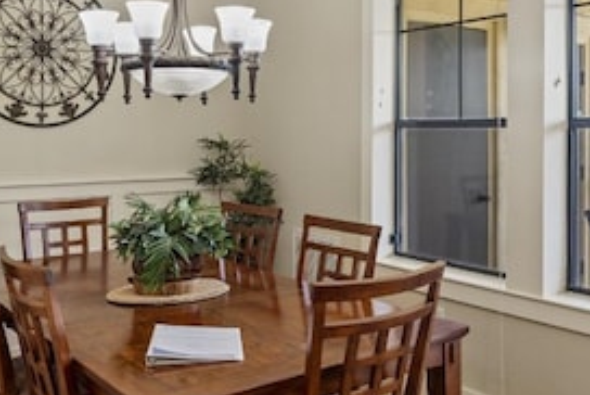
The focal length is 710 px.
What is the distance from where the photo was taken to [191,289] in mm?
2753

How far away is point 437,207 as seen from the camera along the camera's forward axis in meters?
3.88

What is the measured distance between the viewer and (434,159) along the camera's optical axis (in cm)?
387

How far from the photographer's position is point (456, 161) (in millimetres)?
3760

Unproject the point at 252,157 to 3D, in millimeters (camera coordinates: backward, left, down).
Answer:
(-4950, 291, -290)

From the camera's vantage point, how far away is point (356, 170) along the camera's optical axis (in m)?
4.11

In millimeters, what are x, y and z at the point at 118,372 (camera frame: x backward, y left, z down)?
(-1921, 460, 450)

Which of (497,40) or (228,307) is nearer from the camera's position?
(228,307)

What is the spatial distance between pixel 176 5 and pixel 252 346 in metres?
1.40

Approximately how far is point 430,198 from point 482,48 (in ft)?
2.87

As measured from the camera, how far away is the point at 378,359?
184 centimetres

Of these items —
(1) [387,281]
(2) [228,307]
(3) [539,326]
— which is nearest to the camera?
(1) [387,281]

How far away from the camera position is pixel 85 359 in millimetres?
2017

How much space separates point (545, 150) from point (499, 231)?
0.62 meters

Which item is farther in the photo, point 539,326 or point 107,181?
point 107,181

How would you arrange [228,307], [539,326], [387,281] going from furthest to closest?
1. [539,326]
2. [228,307]
3. [387,281]

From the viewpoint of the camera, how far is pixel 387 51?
155 inches

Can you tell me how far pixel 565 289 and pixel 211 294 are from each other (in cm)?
158

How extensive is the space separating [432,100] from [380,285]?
2.28 metres

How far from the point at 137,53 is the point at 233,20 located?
37 cm

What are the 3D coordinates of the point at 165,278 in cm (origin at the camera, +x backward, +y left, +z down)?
(-265, 47, 29)

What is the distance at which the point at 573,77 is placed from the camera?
10.2 ft
